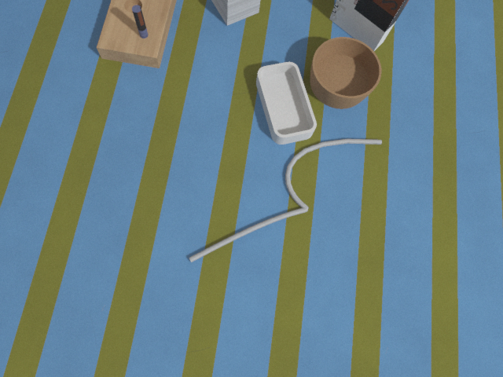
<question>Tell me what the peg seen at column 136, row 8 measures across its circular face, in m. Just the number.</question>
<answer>0.007</answer>
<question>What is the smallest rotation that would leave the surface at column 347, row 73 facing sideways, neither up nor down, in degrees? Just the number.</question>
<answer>90</answer>
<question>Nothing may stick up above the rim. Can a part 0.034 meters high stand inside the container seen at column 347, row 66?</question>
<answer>no</answer>
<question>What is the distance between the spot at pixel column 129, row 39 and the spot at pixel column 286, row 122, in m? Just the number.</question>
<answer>0.149</answer>
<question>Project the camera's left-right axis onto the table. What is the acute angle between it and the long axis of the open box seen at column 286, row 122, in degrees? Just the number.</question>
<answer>75</answer>
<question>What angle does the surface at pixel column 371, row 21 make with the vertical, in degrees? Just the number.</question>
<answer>0</answer>
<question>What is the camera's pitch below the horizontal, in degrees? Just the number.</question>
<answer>73</answer>
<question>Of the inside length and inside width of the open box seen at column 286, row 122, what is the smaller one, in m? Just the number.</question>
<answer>0.031</answer>
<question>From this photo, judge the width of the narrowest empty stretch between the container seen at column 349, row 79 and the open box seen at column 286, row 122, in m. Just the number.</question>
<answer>0.008</answer>
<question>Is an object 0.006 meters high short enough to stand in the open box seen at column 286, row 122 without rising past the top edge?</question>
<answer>yes</answer>
